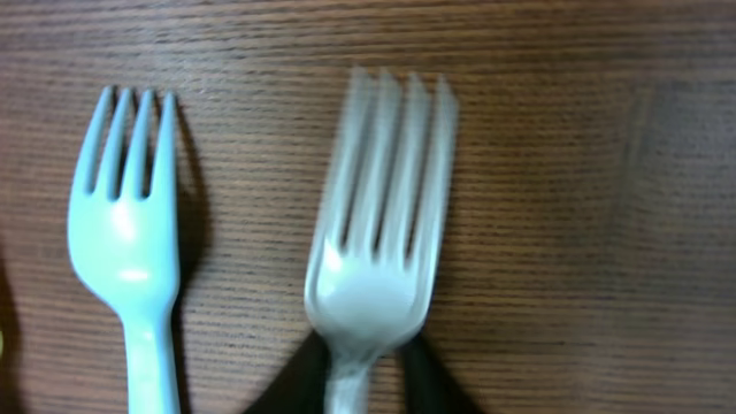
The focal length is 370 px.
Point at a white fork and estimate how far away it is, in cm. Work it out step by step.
Pixel: (121, 230)
Opposite edges: (69, 252), (177, 249)
Size in pixels = √((177 − 69)² + (252 − 249)²) = 108 px
Physical size ≈ 2.5 cm
Distance = focal length × physical size ÷ size in pixels = 370 × 2.5 ÷ 108 = 8.6 cm
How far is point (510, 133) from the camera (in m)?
0.084
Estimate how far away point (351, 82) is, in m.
0.083
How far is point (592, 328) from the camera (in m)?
0.095
